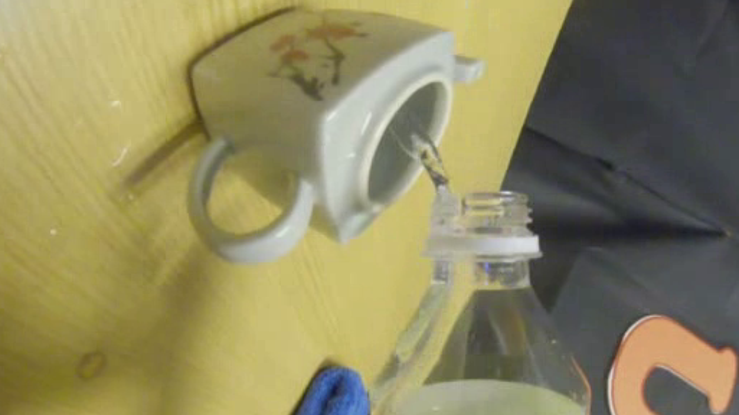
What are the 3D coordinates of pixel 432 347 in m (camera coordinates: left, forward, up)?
(-0.015, 0.108, -0.039)

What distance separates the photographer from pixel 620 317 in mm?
730

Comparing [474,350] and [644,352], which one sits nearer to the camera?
[474,350]

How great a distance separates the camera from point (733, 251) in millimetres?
874

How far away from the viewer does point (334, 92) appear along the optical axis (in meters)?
0.120

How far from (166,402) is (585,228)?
86.1 centimetres

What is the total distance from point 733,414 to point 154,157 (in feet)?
3.371

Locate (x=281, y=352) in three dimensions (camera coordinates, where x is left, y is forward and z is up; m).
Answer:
(0.073, 0.343, -0.123)

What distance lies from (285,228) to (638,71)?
2.961 ft

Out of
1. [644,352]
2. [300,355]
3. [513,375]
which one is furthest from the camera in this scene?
[644,352]

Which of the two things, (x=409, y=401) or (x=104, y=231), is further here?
(x=104, y=231)

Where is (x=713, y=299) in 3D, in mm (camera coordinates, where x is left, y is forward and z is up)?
(-743, 785, -195)

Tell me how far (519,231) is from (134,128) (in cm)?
13.5

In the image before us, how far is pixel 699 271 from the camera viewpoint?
0.823 m

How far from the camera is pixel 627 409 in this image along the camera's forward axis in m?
0.616

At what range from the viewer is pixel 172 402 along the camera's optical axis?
229 mm

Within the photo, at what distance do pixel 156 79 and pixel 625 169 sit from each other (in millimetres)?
1031

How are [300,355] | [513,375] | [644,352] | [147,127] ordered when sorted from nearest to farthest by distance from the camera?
[513,375] < [147,127] < [300,355] < [644,352]

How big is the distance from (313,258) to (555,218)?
68.5 cm

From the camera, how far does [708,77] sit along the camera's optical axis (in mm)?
690

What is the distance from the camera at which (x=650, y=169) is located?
90.6 cm

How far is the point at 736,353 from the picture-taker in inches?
27.82
